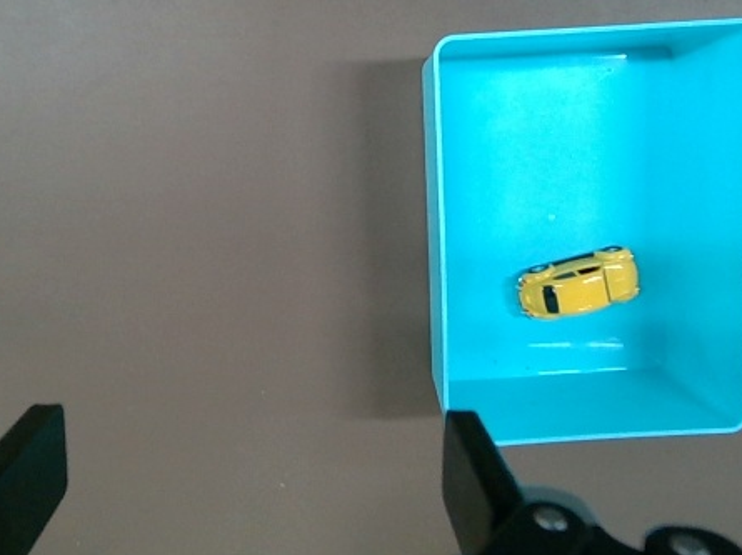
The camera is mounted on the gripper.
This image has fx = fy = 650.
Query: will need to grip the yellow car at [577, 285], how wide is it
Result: Just about 5.0 centimeters.
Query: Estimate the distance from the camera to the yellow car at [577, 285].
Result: Close to 55.6 centimeters.
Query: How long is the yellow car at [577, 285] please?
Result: around 10.2 centimeters
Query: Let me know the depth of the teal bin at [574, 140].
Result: Looks like 57.5 centimeters.
